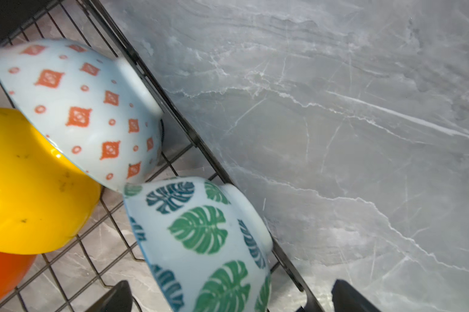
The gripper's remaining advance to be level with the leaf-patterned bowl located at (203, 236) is 0.008 meters.
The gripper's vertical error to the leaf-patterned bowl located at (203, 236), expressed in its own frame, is 0.024 meters up.
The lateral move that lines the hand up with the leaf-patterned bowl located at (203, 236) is 0.014 meters to the left.
